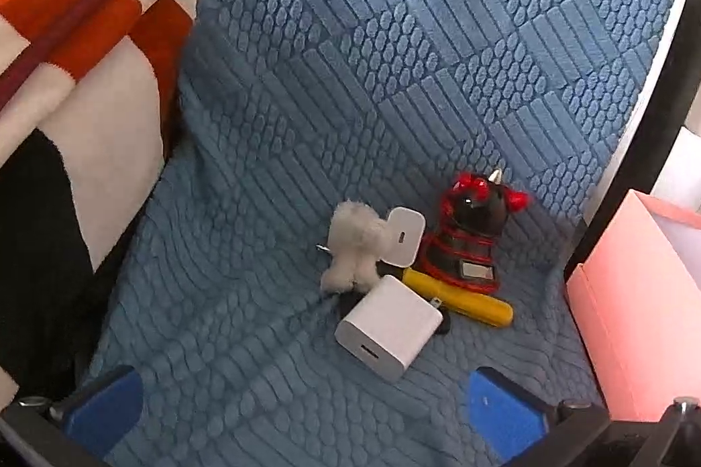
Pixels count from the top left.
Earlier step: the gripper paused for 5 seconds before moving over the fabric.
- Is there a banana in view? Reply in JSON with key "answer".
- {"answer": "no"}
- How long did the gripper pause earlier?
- The gripper paused for 5 seconds.
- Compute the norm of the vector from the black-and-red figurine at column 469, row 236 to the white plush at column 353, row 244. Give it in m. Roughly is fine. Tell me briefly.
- approx 0.09 m
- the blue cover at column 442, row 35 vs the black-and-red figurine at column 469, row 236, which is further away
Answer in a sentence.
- I'd go with the black-and-red figurine.
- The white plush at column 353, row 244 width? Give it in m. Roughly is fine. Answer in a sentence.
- It measures about 0.04 m.
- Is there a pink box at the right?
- Yes, there is.
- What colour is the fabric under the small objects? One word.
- Blue
